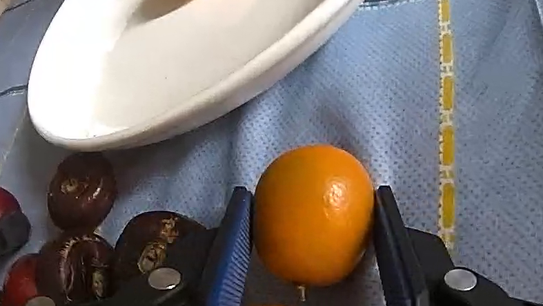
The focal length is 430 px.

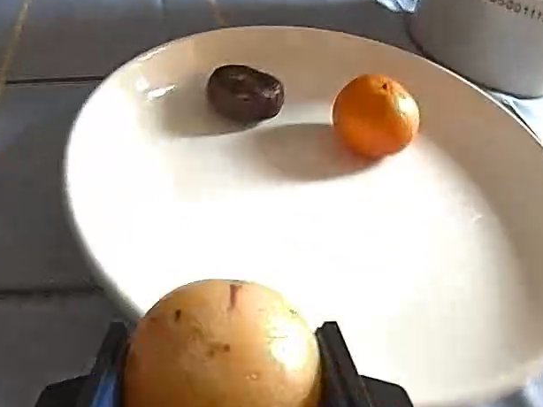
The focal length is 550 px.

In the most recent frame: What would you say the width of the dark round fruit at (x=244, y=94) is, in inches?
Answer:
approximately 1.7 in
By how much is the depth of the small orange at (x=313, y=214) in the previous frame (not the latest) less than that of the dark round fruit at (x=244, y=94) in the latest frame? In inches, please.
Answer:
7.3 in
